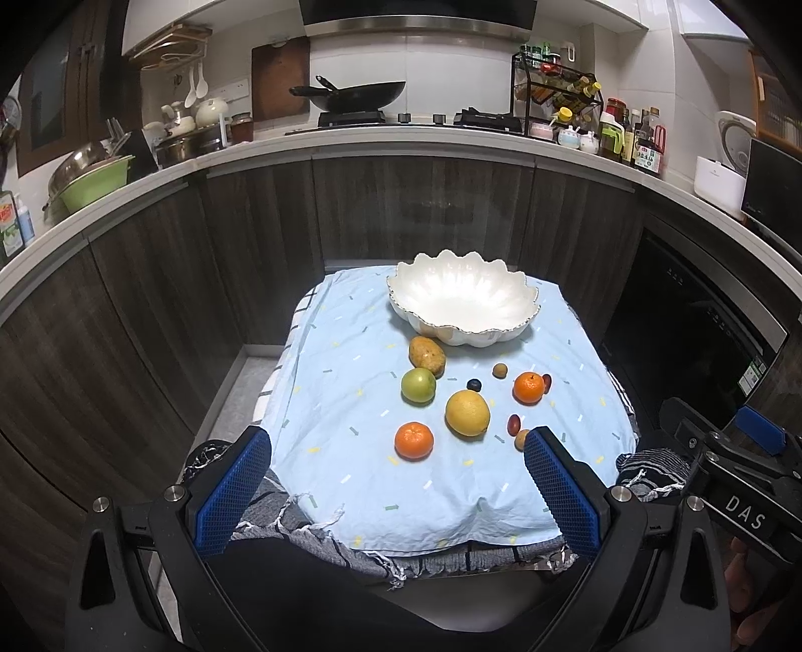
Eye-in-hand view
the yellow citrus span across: 2 inches
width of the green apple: 2 inches
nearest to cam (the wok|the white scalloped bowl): the white scalloped bowl
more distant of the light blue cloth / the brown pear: the brown pear
